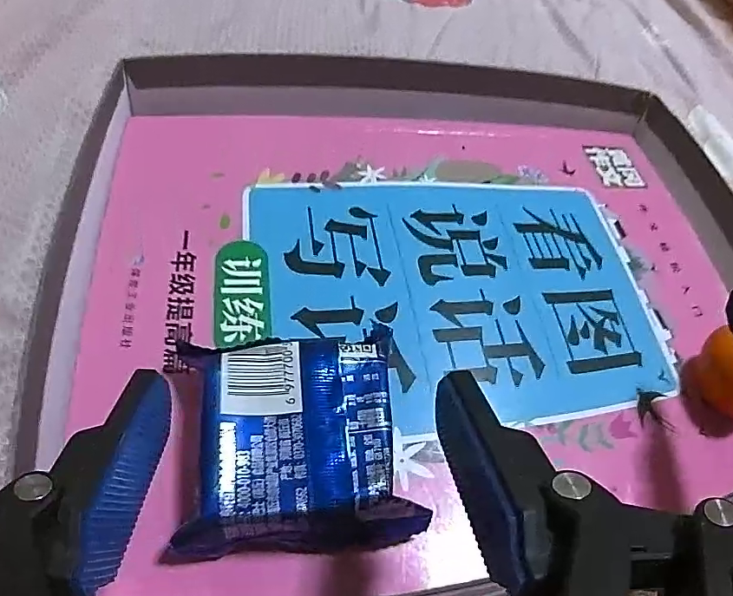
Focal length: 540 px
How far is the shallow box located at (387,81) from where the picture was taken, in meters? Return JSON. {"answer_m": 0.249}
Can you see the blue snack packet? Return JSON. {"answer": true}
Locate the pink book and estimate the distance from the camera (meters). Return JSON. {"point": [161, 271], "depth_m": 0.185}
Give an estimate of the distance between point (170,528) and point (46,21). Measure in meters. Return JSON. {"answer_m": 0.292}
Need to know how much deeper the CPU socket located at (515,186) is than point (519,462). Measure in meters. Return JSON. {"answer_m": null}
